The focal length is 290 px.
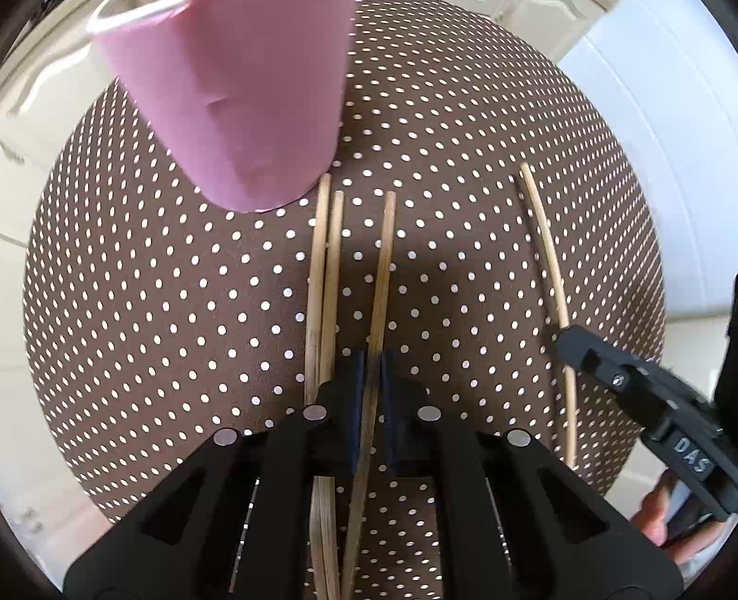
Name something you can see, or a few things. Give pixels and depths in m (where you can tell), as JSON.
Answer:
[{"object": "pink cup", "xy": [239, 104]}, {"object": "desk", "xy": [182, 301], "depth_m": 0.110}]

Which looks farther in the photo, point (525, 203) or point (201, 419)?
point (525, 203)

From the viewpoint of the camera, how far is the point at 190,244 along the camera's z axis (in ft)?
0.368

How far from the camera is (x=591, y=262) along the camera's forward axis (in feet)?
0.485

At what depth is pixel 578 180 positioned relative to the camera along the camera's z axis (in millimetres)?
155

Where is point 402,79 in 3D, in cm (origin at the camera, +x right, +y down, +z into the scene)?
(2.0, -13.3, 13.7)

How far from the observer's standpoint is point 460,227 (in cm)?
13.3

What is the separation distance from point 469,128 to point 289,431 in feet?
0.566

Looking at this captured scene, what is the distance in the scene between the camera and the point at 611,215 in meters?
0.157

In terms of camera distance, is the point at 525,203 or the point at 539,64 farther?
the point at 539,64

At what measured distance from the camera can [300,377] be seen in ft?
0.383

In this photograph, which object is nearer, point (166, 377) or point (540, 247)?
point (166, 377)

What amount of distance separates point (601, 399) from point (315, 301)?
0.196 metres

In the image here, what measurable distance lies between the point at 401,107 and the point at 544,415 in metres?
0.192

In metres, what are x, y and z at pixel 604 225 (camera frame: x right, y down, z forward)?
(0.172, -0.052, 0.154)

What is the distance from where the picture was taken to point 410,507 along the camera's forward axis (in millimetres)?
118

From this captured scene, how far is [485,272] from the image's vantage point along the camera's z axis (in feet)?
0.438

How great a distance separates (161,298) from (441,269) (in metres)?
0.132
